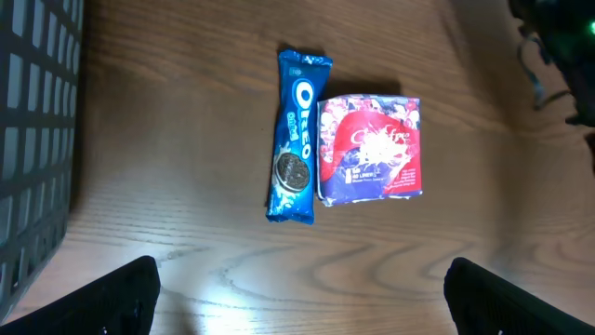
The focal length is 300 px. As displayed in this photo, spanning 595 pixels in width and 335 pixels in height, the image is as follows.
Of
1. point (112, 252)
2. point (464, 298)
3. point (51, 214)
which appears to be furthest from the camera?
point (112, 252)

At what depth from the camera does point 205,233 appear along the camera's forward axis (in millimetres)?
347

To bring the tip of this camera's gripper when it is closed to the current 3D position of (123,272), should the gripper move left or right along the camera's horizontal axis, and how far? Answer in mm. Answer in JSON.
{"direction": "left", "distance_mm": 47}

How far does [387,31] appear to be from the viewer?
0.398m

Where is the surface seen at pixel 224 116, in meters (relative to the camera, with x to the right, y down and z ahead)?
(-0.085, -0.058, 0.341)

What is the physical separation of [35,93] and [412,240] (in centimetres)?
45.0

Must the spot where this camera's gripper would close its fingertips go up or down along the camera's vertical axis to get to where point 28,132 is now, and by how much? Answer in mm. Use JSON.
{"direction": "up", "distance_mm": 56}

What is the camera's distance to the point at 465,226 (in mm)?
480

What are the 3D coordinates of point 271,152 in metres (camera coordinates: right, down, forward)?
(-0.035, -0.019, 0.362)

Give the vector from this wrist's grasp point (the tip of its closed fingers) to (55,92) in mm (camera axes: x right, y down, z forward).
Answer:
(-186, -92, 133)

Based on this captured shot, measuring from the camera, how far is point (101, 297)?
7.1 cm

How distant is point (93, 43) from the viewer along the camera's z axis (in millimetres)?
292

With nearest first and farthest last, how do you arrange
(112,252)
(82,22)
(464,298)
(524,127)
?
(464,298) < (82,22) < (112,252) < (524,127)

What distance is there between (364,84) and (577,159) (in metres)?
0.472

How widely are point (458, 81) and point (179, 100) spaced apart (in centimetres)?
38.9

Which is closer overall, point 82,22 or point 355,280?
point 82,22

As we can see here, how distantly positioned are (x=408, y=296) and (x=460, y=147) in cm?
24.0

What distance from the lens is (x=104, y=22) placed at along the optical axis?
0.294 m

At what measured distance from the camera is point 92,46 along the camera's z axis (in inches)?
11.51

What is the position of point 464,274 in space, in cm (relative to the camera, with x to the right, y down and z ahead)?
(4.8, 3.1, 8.7)

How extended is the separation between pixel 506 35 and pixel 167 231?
0.562m

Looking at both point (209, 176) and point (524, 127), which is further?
point (524, 127)

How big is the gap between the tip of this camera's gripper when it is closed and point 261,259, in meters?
0.292

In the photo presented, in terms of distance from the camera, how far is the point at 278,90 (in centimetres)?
35.8

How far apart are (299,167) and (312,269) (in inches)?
5.69

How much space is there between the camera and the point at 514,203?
0.513 m

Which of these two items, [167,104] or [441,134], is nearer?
[167,104]
